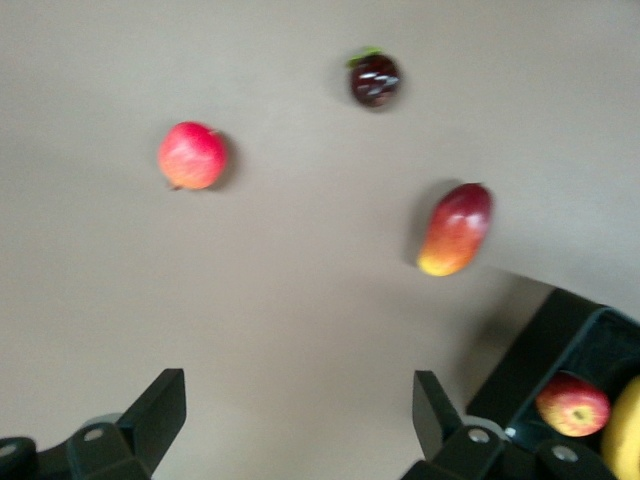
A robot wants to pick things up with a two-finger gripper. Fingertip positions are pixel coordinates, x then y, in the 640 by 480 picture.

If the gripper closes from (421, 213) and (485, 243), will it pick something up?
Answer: Yes

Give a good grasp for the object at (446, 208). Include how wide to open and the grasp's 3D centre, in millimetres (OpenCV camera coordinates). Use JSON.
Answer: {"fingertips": [[421, 219], [486, 238]], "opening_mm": 83, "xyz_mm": [160, -19, 474]}

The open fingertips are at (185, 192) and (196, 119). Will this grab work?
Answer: Yes

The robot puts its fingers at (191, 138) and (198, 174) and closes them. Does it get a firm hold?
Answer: No

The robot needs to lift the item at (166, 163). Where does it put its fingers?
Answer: [[195, 118], [196, 193]]

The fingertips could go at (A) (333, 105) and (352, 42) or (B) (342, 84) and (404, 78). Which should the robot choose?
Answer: B

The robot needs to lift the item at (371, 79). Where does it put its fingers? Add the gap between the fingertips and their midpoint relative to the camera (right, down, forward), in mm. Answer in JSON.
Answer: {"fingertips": [[340, 78], [405, 88]], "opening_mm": 78, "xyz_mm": [59, -190, 457]}

